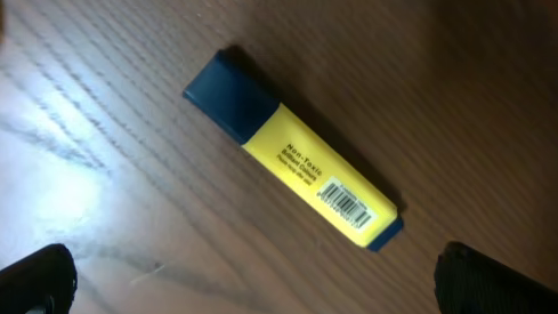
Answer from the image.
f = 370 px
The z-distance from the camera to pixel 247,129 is 6in.
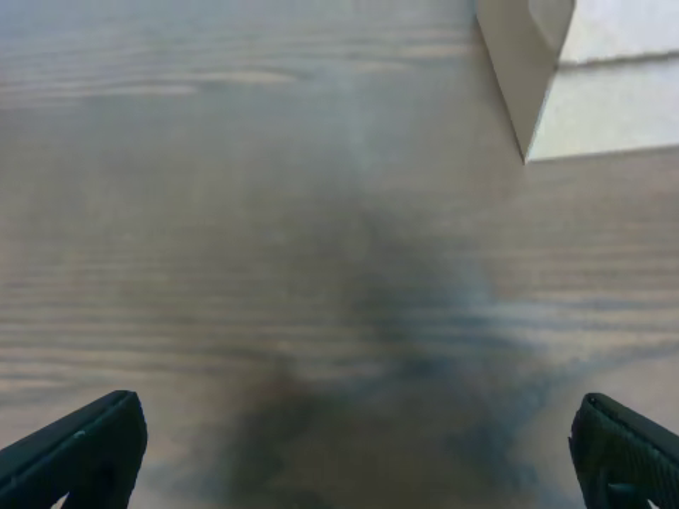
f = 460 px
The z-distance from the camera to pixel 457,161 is 9in.
